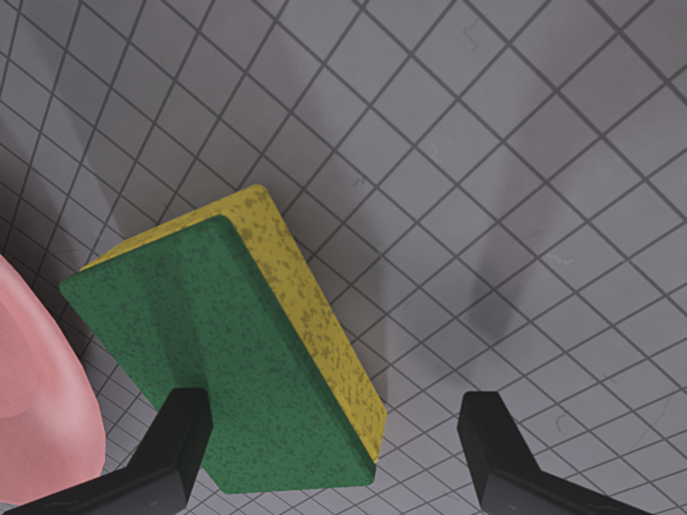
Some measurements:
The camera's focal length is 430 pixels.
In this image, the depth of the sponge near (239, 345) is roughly 4.1 in.
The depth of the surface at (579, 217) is 3.8 in.
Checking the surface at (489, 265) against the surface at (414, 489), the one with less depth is the surface at (489, 265).
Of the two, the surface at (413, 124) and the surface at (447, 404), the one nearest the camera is the surface at (413, 124).
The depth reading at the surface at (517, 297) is 4.3 in.
